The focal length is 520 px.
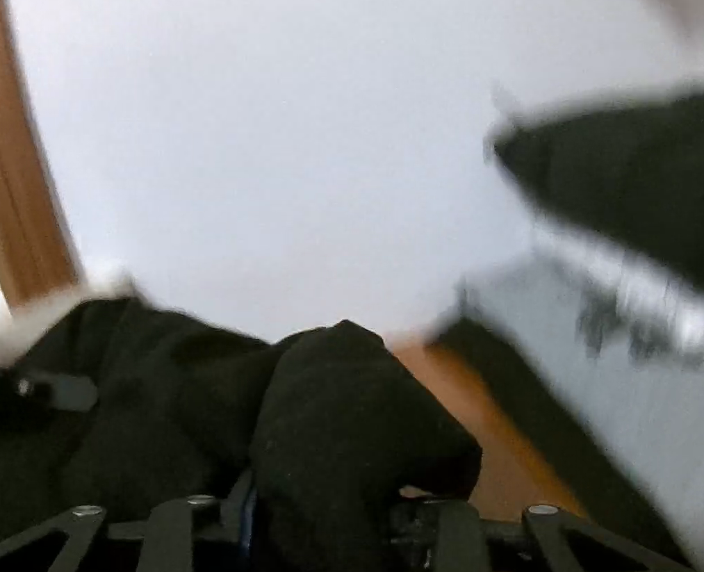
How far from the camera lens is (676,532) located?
0.472 ft

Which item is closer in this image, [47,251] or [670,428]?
[670,428]

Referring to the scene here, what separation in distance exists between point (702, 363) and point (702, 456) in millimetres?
54

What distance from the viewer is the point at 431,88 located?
0.381 meters

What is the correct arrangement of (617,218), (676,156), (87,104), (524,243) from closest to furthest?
1. (676,156)
2. (617,218)
3. (87,104)
4. (524,243)

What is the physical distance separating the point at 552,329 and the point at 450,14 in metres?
0.252

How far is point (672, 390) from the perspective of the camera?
19.9cm

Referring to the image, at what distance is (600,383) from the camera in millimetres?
238

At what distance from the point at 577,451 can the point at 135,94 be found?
368 mm

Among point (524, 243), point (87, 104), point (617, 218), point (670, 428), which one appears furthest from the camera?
point (524, 243)

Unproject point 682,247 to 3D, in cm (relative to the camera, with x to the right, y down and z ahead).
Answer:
(16.0, -2.4, 21.9)

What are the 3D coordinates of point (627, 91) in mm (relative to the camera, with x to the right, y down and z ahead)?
(244, -179, 398)

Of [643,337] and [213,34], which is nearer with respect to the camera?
[643,337]

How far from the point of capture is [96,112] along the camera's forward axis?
0.348m

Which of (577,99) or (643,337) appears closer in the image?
(643,337)

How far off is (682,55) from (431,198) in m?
0.302

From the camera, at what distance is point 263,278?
398 mm

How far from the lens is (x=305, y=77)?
367 mm

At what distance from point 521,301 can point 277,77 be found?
0.767 feet

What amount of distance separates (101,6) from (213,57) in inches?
4.03

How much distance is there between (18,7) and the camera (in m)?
0.314

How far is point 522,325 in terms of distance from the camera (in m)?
0.314

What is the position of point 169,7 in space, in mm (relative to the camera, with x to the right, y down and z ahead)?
(-130, -215, 339)
